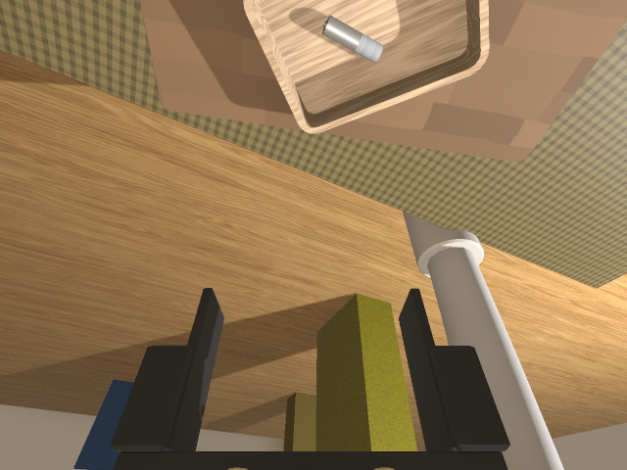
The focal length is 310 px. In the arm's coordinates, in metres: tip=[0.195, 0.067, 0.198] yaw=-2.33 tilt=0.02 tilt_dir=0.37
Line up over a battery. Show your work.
Battery: pixel (352, 39)
Where the gripper would land: (317, 83)
Gap right in the image ≈ 0.029 m
Gap up in the image ≈ 0.038 m
Image right, in the arm's axes = (cos(yaw), sin(yaw)) = (cos(-2.33), sin(-2.33)) = (-0.688, -0.725)
Image up, in the arm's axes = (-sin(yaw), cos(yaw)) = (0.725, -0.688)
Move = gap right * image right + gap up * image up = 0.029 * (-0.688, -0.725) + 0.038 * (0.725, -0.688) = (0.008, -0.047) m
Target = tip + move = (0.195, 0.067) + (0.008, -0.047) = (0.203, 0.020) m
Distance to move = sqrt(0.008^2 + (-0.047)^2) = 0.048 m
Lined up before the move (within 0.02 m)? 0.048 >= 0.02, so no
